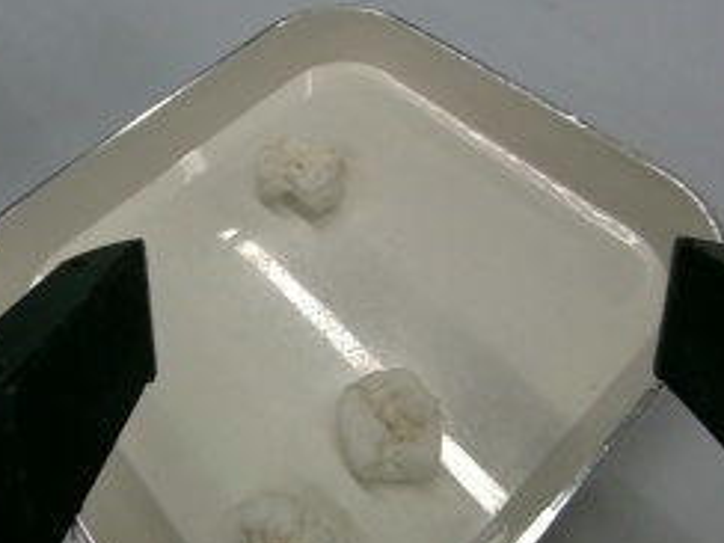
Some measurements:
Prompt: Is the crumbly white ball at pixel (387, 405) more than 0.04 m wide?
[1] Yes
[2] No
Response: 2

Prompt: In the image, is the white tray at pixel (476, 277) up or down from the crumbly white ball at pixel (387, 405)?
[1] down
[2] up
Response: 2

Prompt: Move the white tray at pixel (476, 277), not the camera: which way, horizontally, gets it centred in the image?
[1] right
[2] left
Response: 2

